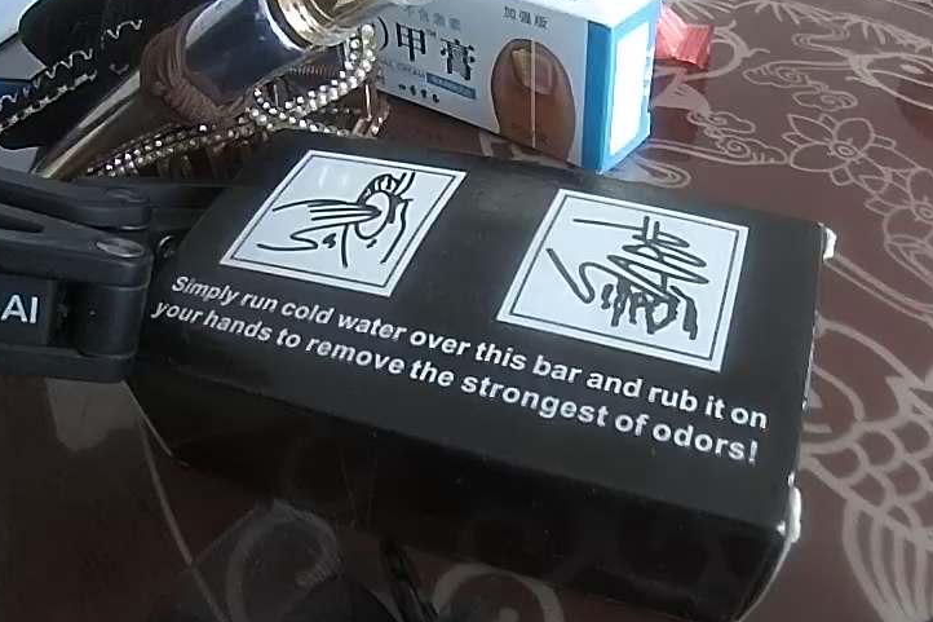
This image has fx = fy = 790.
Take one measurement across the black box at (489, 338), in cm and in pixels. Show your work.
Real size ≈ 5.9 cm
Endpoints: (443, 549), (528, 164)
Apparent size = √((528 - 443)² + (549 - 164)²) = 394 px
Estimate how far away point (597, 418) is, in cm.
9.5
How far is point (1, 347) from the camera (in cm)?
7.9
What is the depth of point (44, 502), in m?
0.12
